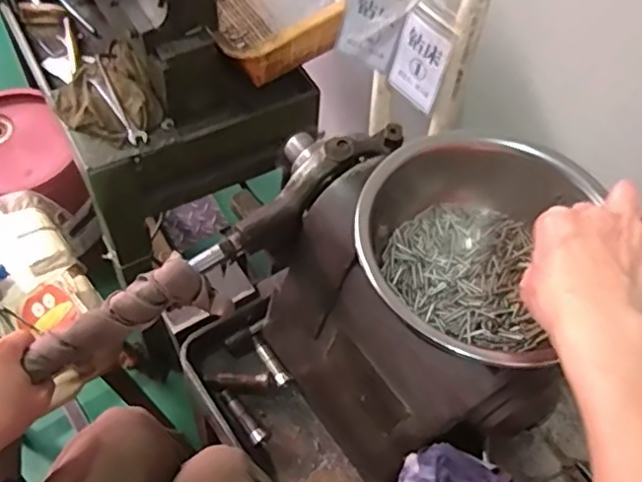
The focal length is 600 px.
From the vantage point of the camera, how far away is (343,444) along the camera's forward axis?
0.640 meters

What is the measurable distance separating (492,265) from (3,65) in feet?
6.506

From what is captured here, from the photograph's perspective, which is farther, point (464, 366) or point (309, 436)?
point (309, 436)

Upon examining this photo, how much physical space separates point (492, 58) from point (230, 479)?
2.299ft

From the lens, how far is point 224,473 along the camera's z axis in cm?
50.6

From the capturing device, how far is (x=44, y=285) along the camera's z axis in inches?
29.28

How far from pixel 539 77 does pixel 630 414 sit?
0.682 metres

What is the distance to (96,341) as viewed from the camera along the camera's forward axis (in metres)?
0.473

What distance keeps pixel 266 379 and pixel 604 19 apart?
586 mm

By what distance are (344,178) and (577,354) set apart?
9.83 inches

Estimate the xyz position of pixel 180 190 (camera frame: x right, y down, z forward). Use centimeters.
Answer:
(-22.0, -7.5, 93.1)

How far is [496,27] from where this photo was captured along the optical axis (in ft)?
2.939

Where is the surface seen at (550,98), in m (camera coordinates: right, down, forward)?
(0.304, -0.186, 0.880)

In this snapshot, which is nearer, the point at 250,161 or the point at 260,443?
the point at 260,443

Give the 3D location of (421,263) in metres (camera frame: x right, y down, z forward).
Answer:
(0.073, 0.019, 0.462)

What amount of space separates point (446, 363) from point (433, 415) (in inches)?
2.24

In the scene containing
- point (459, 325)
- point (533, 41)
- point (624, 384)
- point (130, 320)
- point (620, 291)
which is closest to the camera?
point (624, 384)

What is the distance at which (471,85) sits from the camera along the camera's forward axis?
0.960 m

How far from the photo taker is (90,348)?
47.0cm

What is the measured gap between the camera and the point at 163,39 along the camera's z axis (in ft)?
2.718

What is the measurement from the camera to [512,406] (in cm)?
43.9

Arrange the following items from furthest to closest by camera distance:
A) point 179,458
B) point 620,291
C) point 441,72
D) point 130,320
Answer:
point 441,72 > point 179,458 > point 130,320 > point 620,291

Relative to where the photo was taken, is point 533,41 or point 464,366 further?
point 533,41
